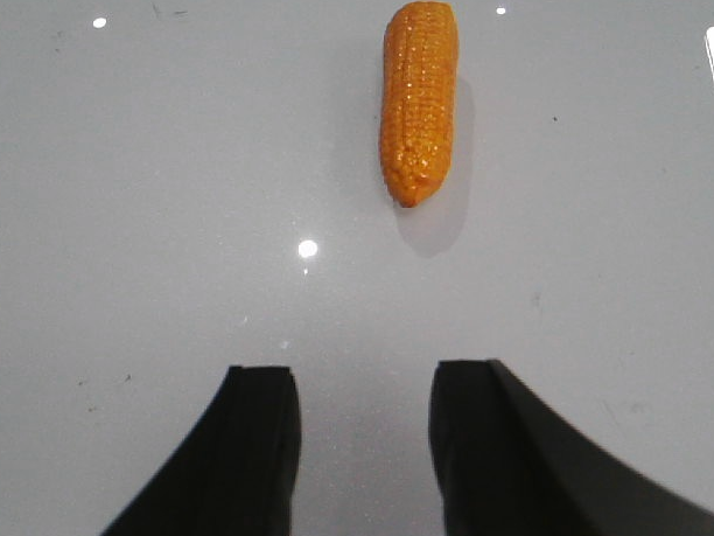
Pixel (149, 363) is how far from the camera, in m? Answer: Approximately 0.283 metres.
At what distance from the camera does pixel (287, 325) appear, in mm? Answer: Approximately 286 millimetres.
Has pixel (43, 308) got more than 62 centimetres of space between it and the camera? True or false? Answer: False.
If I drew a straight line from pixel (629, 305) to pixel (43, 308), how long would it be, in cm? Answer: Approximately 29.4 centimetres.
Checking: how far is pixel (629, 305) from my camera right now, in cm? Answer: Approximately 27.6 centimetres.
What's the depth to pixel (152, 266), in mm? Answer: Approximately 310 millimetres.
